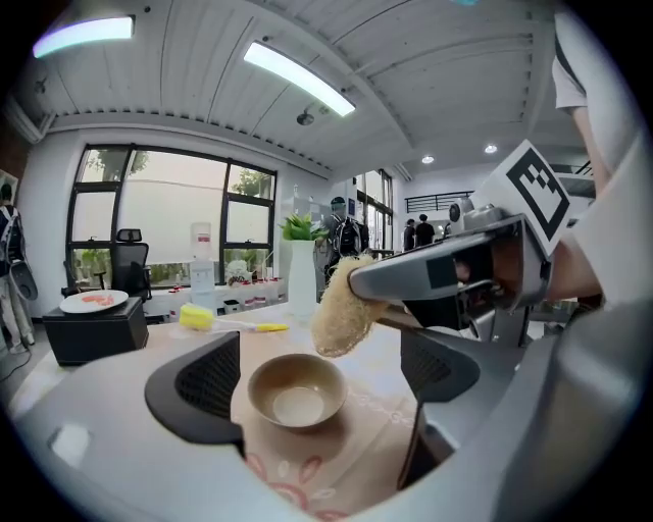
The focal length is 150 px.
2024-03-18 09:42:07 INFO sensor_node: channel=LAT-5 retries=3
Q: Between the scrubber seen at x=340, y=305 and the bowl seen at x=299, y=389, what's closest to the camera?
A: the scrubber
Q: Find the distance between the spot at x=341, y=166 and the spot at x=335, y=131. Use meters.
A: about 1.17 meters
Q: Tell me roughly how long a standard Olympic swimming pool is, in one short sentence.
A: A standard Olympic swimming pool is 50 metres long.
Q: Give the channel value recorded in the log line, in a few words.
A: The channel is LAT-5.
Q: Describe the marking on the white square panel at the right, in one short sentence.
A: It has a black diamond-shaped outline with a blocky black-and-white pattern inside.
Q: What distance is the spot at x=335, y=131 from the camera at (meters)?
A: about 2.08 meters
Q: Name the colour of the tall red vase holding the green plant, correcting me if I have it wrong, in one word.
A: White
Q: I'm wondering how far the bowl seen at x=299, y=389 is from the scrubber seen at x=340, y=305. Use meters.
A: about 0.17 meters
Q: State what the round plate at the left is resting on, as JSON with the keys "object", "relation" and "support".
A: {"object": "plate", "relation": "on", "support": "black box"}
